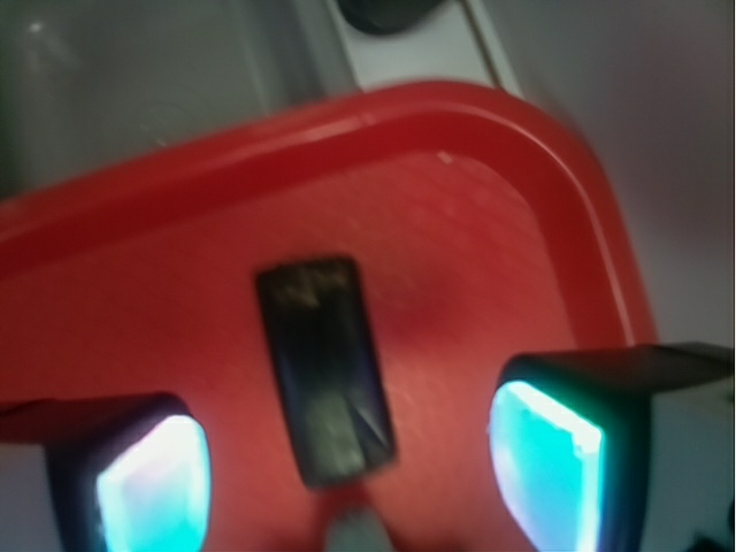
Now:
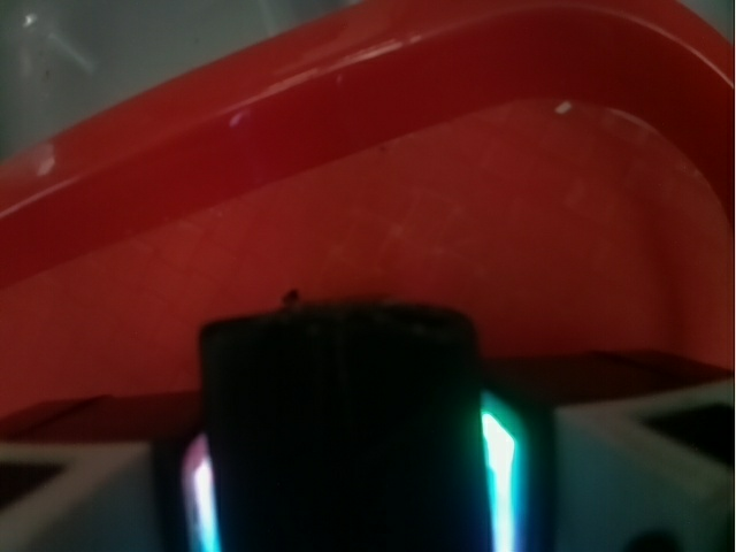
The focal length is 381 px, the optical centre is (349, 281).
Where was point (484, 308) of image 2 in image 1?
[397, 268]
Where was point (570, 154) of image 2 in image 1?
[446, 181]
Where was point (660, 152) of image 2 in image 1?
[497, 181]
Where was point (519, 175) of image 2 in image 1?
[417, 192]
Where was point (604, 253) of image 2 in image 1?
[463, 237]
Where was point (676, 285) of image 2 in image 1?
[504, 256]
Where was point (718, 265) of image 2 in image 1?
[529, 245]
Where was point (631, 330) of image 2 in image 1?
[478, 280]
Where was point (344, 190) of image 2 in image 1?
[316, 197]
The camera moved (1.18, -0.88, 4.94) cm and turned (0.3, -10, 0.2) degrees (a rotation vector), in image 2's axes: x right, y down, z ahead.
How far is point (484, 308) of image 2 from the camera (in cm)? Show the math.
Match in image 1: (397, 268)
Lens distortion: small
With the camera's turn undone = (397, 268) rotated by (-0.3, 10, -0.2) degrees = (467, 269)
Shift in y = 269 − 308 = -39 px
Pixels from centre = 269 − 281 = -12 px
Depth = (focal length × move down − pixels from centre × move ahead) ÷ shift = (381 × (-0.88) − (-12) × 4.94) ÷ (-39) = (-335.28 − (-59.28)) ÷ (-39) = -276 ÷ (-39) = 7.1 cm
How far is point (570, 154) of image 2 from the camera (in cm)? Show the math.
Match in image 1: (446, 181)
Lens distortion: too large to triangulate
Depth by eye ≈ 7.0 cm
